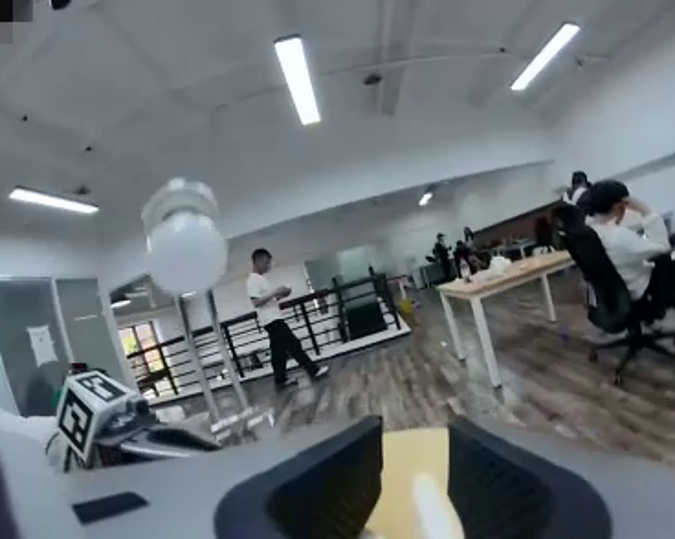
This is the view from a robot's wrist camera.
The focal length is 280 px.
Seen from the camera, the surface at (426, 184) lies at a depth of 401cm.
Seen from the camera, the surface at (602, 347) lies at a depth of 129cm.
Seen from the camera, the surface at (413, 424) lies at a depth of 165cm.
Seen from the camera, the surface at (437, 160) lies at a depth of 399cm.
Seen from the camera, the surface at (475, 138) lies at a depth of 393cm.
Seen from the camera, the surface at (622, 118) lies at a depth of 218cm.
From the lens, the surface at (527, 417) is about 119cm away.
